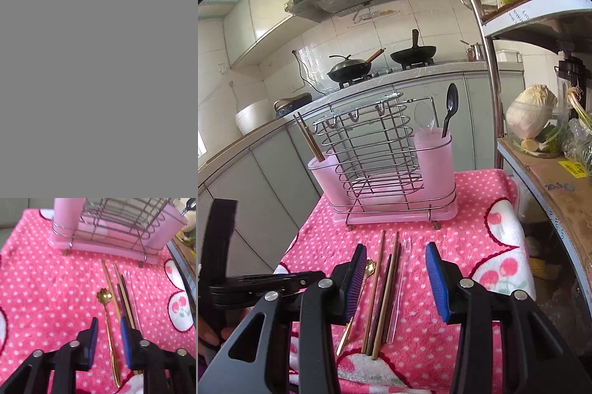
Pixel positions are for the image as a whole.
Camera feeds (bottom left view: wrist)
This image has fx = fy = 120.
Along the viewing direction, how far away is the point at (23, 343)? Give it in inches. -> 6.2 inches
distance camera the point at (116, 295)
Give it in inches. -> 9.6 inches
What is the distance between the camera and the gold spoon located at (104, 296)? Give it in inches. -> 9.1 inches
